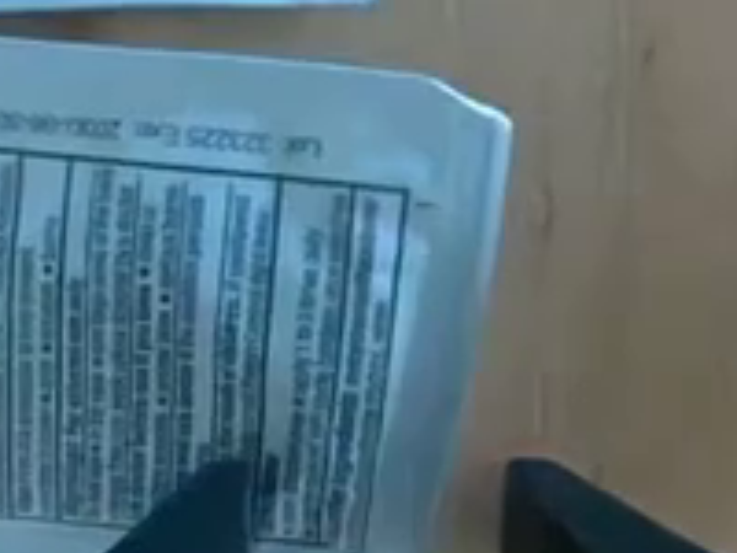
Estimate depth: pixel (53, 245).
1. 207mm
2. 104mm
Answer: 2.
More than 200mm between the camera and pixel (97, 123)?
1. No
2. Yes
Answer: 1.
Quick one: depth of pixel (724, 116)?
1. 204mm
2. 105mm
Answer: 2.
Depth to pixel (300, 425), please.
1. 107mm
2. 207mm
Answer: 1.
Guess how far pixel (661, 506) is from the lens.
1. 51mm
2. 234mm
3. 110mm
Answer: 3.
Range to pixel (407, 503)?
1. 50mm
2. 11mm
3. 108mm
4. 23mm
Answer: 3.
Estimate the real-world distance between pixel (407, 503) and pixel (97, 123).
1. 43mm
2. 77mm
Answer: 1.
